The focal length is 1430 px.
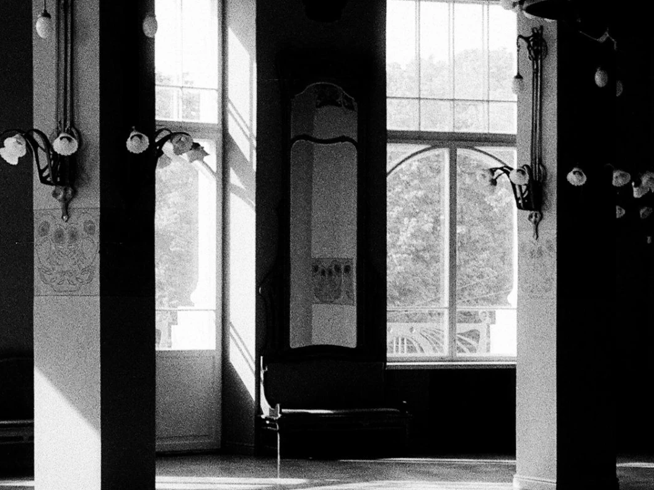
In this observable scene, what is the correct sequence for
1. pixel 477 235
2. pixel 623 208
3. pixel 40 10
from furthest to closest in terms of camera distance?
pixel 477 235 → pixel 623 208 → pixel 40 10

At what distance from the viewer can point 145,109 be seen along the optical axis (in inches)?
346

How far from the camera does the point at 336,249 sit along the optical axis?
13.4 meters

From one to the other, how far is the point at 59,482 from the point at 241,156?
207 inches

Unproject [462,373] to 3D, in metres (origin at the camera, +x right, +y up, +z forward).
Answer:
(1.30, -1.25, 13.91)

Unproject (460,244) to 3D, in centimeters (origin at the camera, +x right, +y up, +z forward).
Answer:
(132, 0, 1434)

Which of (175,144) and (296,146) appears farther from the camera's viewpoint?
(296,146)

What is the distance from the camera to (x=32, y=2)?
947 cm

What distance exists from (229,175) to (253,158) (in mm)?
327

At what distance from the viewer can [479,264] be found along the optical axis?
1438 cm

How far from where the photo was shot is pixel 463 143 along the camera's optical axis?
1433 centimetres

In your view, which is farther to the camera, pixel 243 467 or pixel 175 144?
pixel 243 467

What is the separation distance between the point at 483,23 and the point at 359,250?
279 cm

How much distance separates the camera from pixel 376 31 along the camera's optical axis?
13.7m

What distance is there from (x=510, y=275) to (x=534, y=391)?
11.9 ft

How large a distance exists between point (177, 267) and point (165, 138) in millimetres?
4771

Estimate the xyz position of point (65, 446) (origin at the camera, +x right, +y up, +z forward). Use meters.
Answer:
(-1.60, -1.24, 8.65)

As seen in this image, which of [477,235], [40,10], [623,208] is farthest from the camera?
[477,235]

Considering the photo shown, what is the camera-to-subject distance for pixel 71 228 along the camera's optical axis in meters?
8.62

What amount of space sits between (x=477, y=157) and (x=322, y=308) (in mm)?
2379

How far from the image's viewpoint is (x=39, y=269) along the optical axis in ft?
28.7

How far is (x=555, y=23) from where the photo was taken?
10798mm
